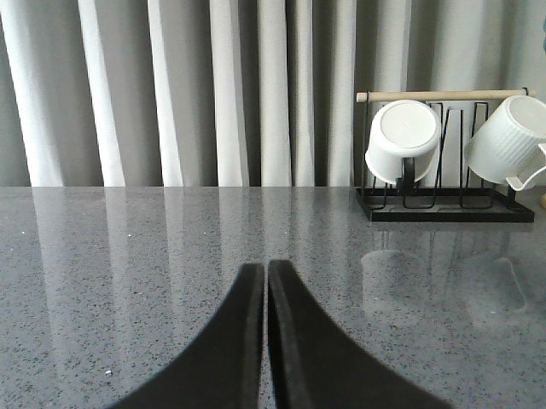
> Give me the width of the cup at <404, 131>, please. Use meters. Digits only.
0.084
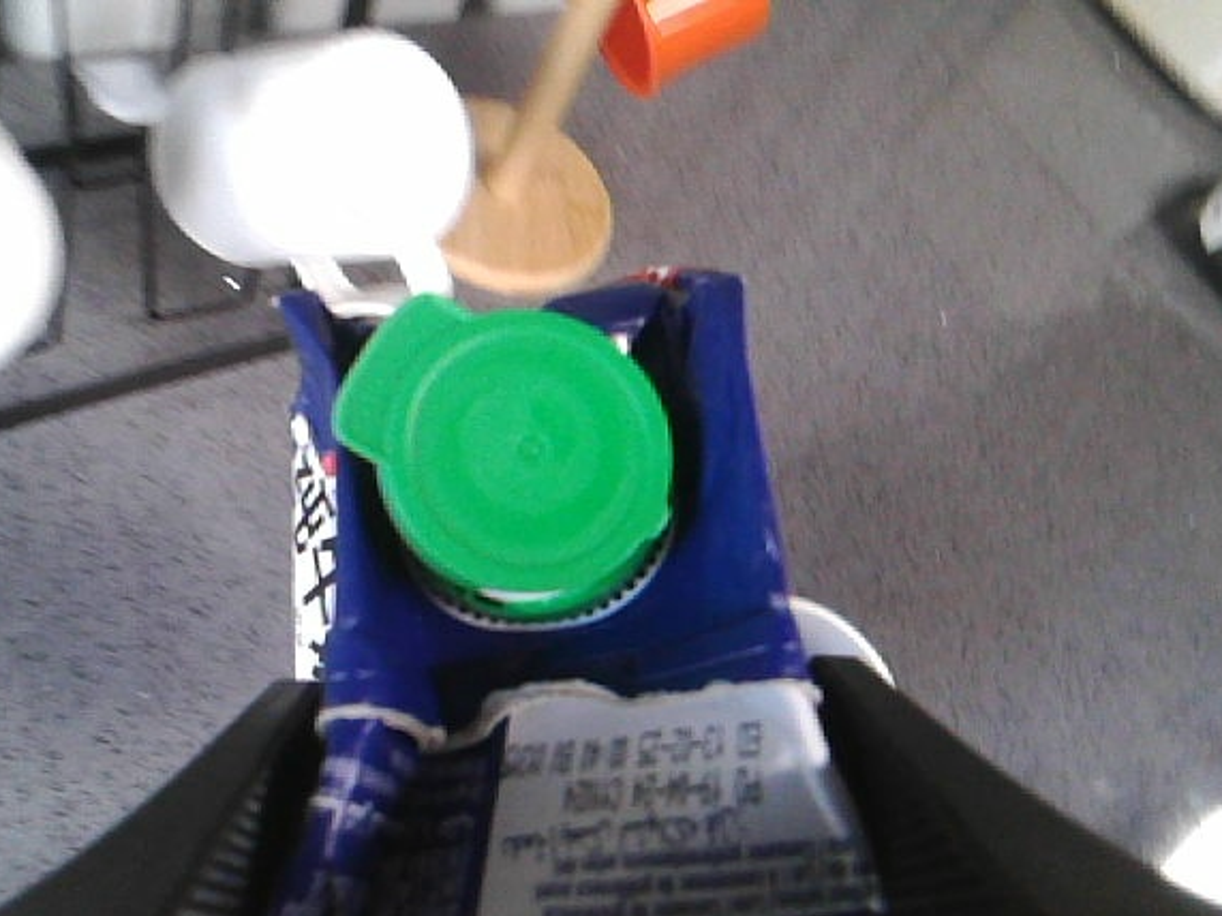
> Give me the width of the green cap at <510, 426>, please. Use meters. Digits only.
0.035
